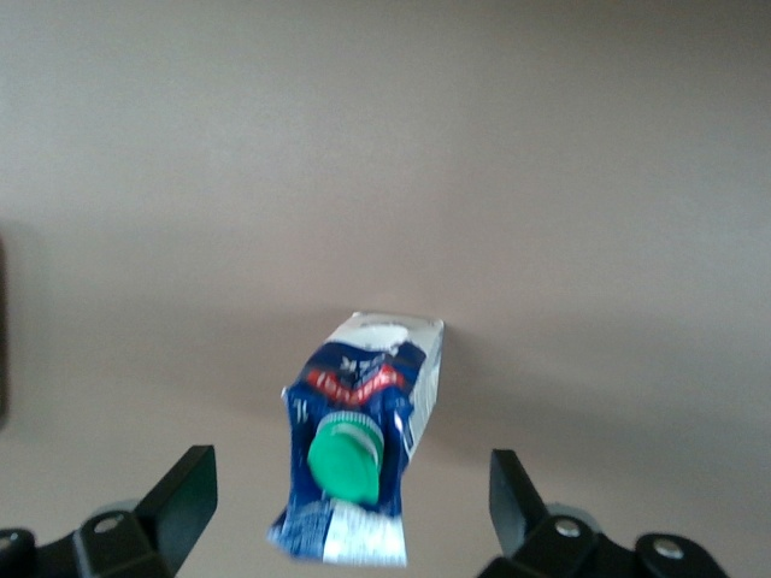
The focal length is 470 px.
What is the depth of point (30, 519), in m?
0.473
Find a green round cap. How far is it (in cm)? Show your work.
Location: (346, 446)
Endpoints: (341, 498), (349, 412)
Size in the image = sqrt((349 - 341)^2 + (498 - 412)^2) = 86 px
True size: about 3.5 cm
Distance = focal length * true size / size in the image = 470 * 3.5 / 86 = 19.1 cm
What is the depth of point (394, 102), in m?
0.357
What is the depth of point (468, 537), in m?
0.401
